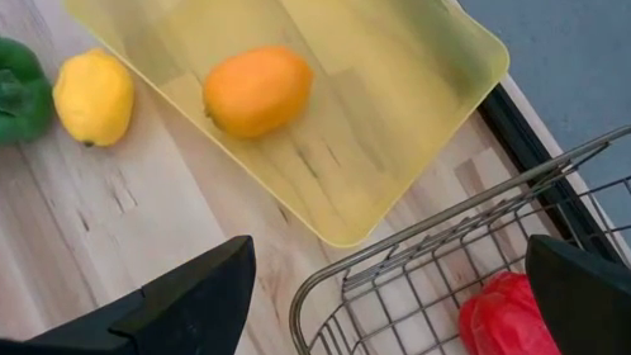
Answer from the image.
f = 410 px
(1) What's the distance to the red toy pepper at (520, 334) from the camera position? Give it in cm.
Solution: 22.7
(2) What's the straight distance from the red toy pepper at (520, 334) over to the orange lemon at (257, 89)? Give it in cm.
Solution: 22.5
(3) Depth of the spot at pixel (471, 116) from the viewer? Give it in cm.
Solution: 33.7
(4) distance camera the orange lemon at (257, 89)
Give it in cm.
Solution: 28.2
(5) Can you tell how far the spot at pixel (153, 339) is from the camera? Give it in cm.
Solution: 6.4
